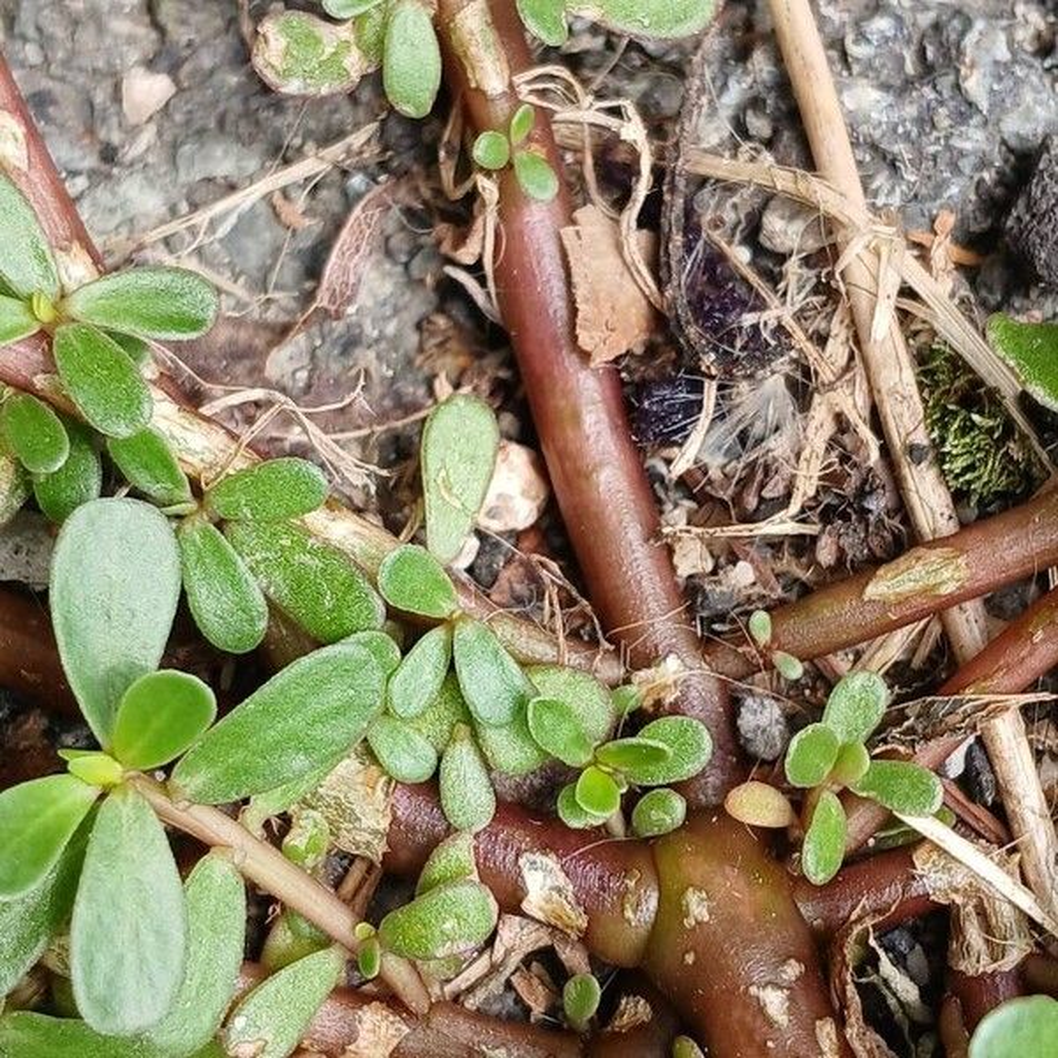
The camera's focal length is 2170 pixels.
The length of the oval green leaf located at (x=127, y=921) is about 19 mm.
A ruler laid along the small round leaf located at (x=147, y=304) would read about 13 mm.
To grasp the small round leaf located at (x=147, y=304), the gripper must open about 6 mm.
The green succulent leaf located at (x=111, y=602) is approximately 10 mm in width.
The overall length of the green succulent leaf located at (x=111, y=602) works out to 19 mm.
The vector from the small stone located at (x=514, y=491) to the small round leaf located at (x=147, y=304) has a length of 40 mm.
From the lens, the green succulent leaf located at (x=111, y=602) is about 174 mm away.
